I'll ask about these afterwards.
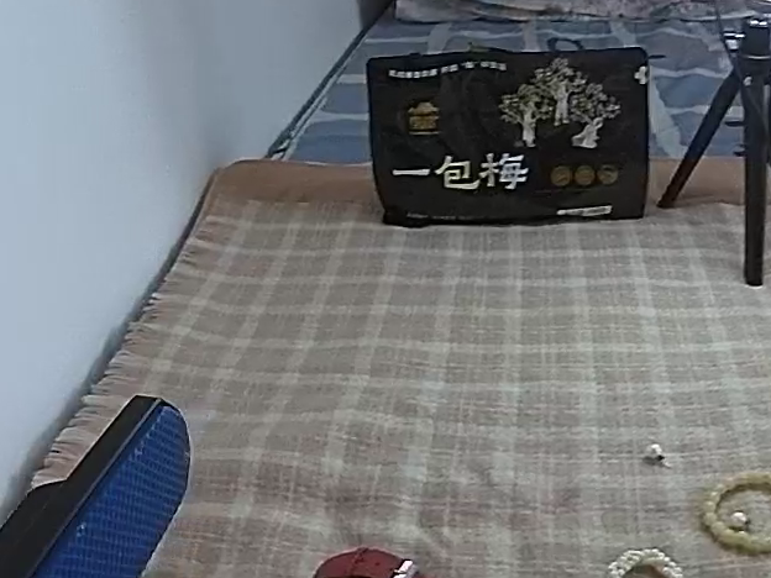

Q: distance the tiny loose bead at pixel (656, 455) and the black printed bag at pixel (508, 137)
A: 302 mm.
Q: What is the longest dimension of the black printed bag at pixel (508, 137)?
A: 233 mm.
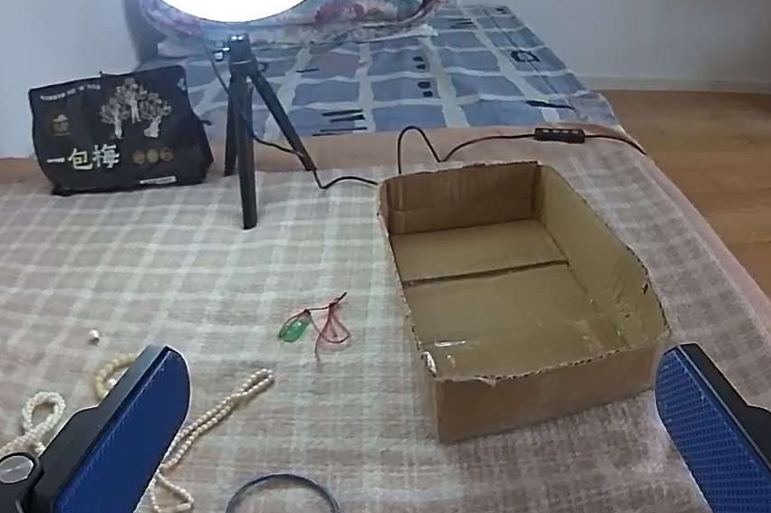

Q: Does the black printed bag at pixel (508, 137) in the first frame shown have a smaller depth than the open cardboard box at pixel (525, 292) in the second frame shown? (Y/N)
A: N.
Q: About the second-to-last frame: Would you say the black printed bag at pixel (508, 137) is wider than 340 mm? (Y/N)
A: N.
